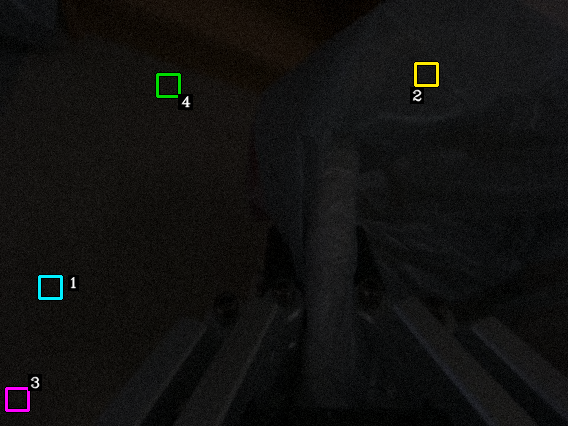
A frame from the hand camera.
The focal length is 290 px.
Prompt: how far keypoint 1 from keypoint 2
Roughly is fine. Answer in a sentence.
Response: The distance separating keypoint 1 and keypoint 2 is roughly 353mm.

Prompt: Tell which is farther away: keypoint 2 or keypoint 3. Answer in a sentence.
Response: Comparing keypoint 3 and keypoint 2, the more distant object is keypoint 3.

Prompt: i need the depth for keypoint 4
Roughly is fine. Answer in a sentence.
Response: In this image, the depth of keypoint 4 is roughly 404mm.

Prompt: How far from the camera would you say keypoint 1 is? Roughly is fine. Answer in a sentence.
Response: The range from the camera to keypoint 1 is 287mm.

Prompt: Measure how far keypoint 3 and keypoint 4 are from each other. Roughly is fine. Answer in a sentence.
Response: A string stretched from keypoint 3 to keypoint 4 would measure 307mm.

